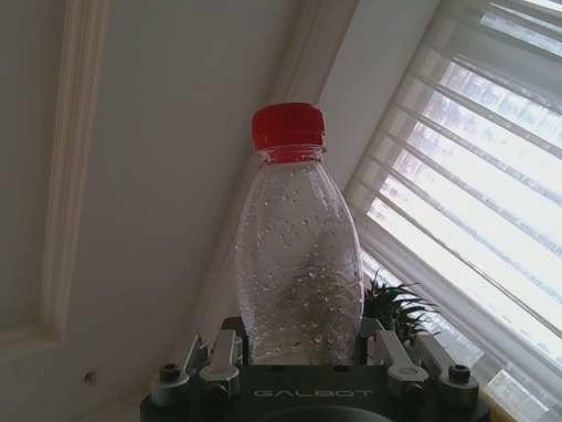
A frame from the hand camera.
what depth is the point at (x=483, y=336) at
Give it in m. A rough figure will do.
2.5
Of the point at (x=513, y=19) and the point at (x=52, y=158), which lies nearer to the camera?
point at (x=52, y=158)
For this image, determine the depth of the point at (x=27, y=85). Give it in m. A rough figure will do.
1.5
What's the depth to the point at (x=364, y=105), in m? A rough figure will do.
2.5
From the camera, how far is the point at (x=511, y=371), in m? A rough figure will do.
2.5
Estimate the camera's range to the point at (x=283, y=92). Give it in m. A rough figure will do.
2.2
